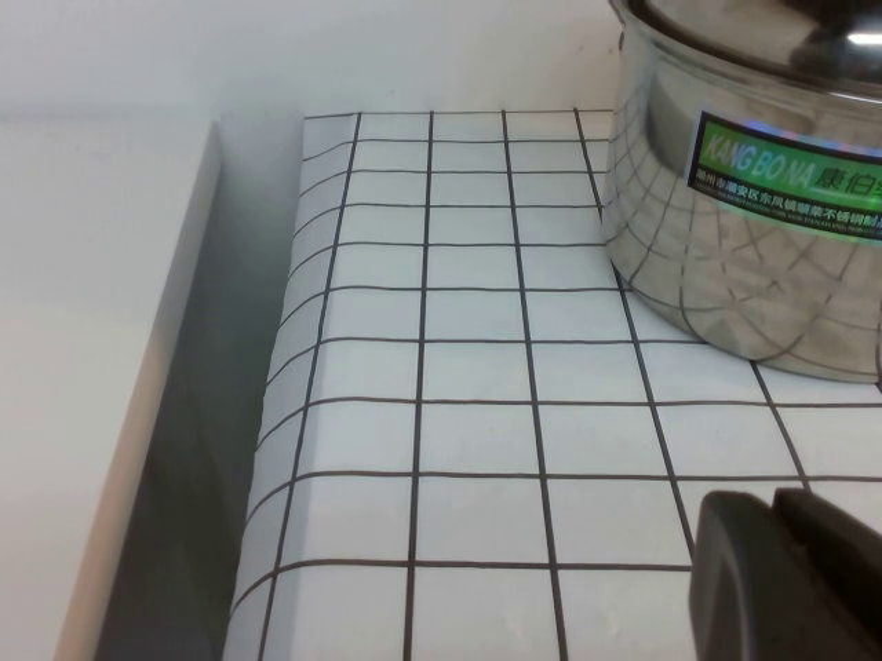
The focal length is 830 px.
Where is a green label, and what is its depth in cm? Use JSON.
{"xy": [797, 182], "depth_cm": 29.8}
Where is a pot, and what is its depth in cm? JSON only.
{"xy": [742, 196], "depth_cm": 31.4}
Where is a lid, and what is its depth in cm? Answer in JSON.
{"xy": [819, 40], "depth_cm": 27.5}
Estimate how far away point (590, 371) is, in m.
0.34
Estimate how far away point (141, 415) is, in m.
0.33
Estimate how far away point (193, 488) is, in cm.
59.8
